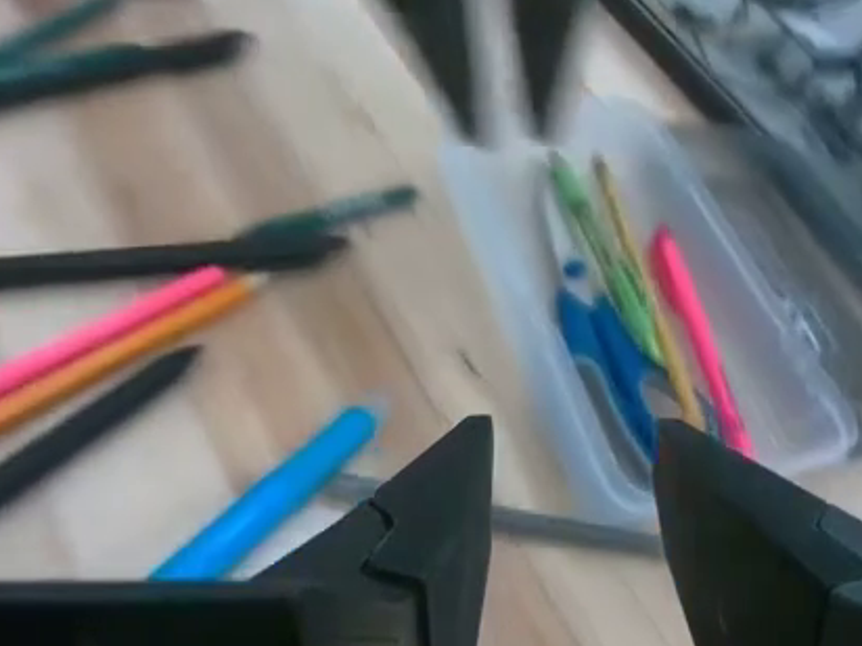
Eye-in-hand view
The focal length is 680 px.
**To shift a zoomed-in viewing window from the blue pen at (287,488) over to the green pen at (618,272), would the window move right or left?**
Right

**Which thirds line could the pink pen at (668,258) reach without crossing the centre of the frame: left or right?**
Right

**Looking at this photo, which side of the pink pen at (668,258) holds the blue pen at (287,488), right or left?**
Left

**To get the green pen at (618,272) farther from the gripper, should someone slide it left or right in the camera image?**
Right

